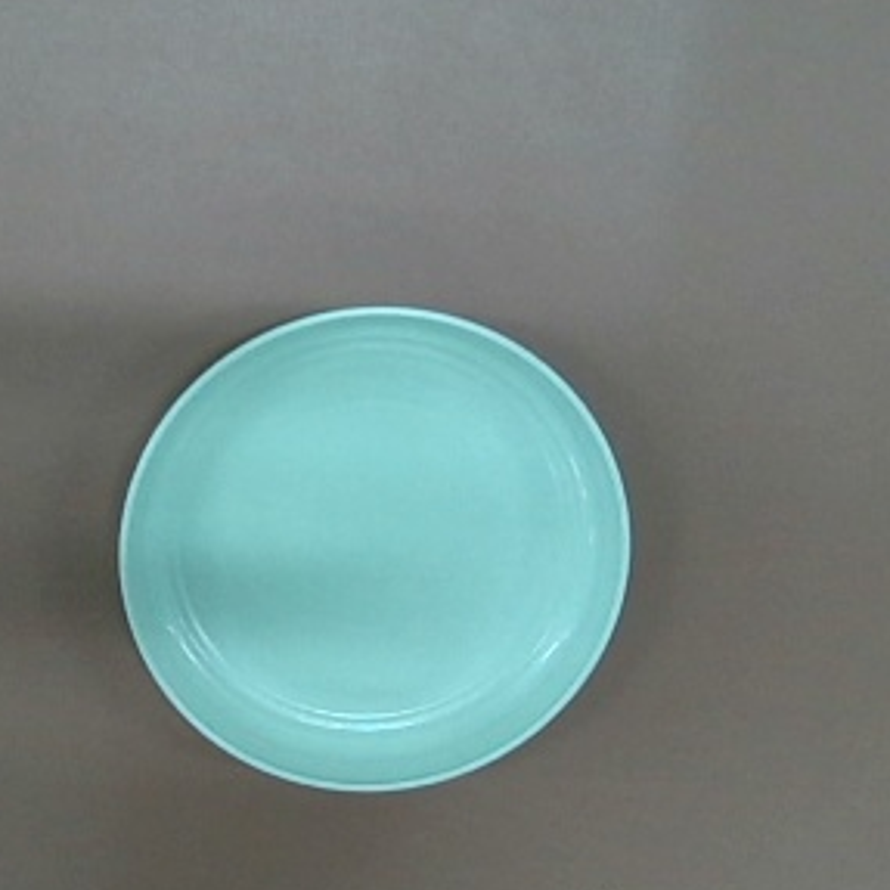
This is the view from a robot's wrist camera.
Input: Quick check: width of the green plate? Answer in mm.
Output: 196mm
